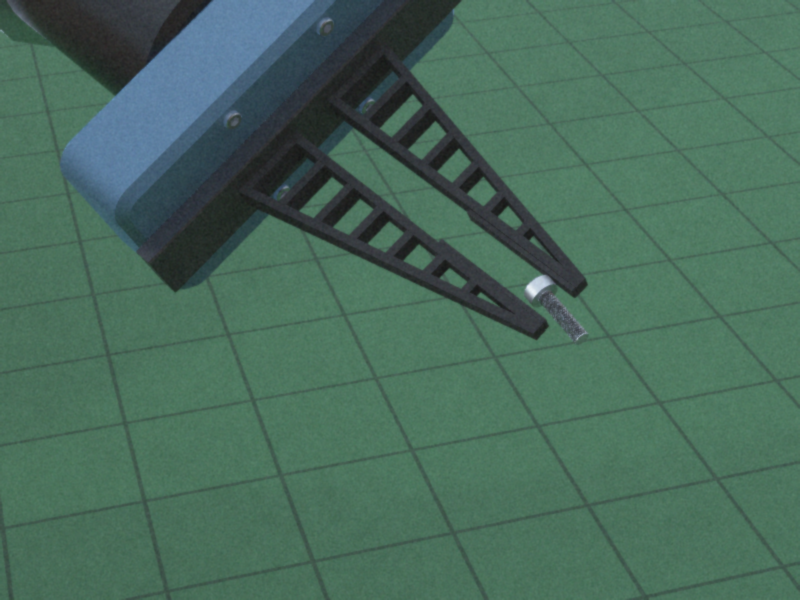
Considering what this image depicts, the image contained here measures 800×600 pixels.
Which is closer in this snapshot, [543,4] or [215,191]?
[215,191]

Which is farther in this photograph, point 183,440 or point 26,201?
point 26,201

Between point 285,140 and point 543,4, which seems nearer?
point 285,140

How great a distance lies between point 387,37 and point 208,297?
0.310 m

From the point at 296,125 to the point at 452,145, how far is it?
0.137ft

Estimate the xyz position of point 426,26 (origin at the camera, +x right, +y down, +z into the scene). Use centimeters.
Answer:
(0.7, -7.4, 43.0)

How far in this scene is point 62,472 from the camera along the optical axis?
23.78 inches

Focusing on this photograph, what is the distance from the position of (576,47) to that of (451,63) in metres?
0.078

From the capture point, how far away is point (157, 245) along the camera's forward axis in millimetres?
405

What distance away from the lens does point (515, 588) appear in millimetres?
544

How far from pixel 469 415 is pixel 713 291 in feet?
0.473

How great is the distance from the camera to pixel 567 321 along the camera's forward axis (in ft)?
1.229

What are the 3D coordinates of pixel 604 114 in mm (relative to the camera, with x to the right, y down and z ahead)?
(111, -101, 867)

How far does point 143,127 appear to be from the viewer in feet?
1.318

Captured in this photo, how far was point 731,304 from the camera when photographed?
698 mm

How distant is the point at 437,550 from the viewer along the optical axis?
0.562 meters

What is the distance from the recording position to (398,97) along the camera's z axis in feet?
1.364
